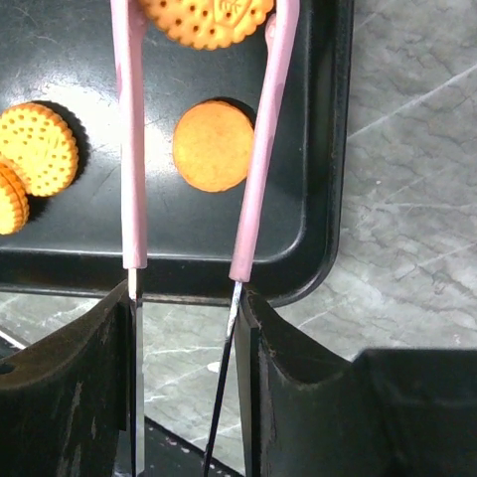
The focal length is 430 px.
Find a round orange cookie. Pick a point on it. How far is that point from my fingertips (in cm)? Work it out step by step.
Where the fingertips would meet: pixel (189, 290), depth ≈ 14.9 cm
Round orange cookie: pixel (215, 131), depth ≈ 20.2 cm
Forward = object depth − fingertip depth = 20.2 − 14.9 = 5.3 cm
Right of the fingertips ≈ 1.0 cm
Down from the fingertips ≈ -6.8 cm
Distance = √(forward² + right² + down²) = √(5.3² + 1.0² + (-6.8)²) = 8.7 cm
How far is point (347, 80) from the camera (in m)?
0.167
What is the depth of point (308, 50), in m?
0.185
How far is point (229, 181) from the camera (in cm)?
21.0
